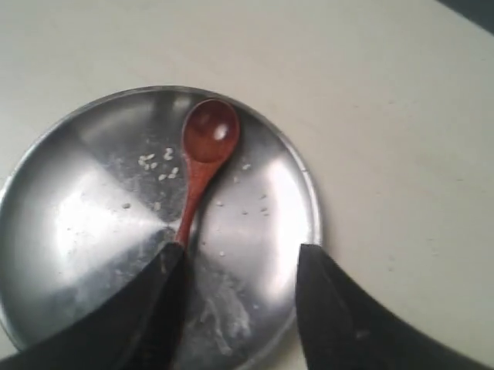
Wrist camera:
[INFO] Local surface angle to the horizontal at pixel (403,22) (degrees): 0
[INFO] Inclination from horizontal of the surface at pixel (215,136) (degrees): 7
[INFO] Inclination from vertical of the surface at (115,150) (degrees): 81
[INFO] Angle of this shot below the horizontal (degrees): 68
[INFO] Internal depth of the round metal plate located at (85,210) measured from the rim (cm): 1.2
